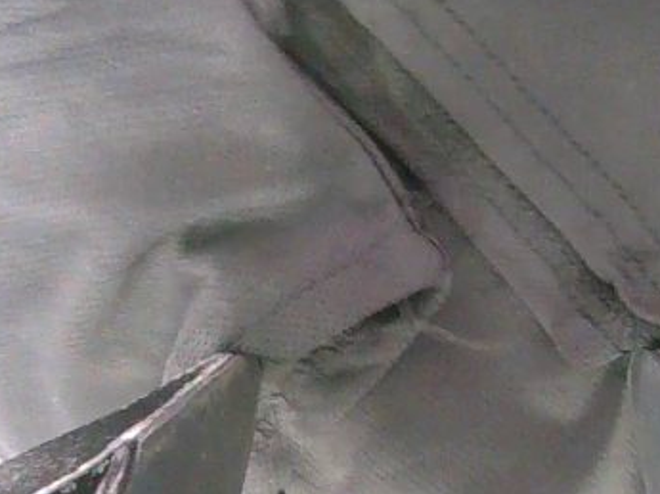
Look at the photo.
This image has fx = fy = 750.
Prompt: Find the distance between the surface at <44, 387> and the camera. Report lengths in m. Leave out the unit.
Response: 0.177

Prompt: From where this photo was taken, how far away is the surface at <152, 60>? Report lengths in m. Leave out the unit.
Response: 0.149

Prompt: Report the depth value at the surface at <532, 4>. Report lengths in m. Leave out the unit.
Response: 0.135

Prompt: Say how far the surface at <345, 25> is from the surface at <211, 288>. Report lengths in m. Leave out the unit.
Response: 0.058

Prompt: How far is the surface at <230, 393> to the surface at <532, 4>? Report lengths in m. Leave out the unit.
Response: 0.088

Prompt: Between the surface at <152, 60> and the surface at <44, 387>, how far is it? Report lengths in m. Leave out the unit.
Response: 0.078

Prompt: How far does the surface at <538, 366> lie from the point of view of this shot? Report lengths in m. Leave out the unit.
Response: 0.148

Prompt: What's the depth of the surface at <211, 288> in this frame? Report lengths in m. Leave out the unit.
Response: 0.146

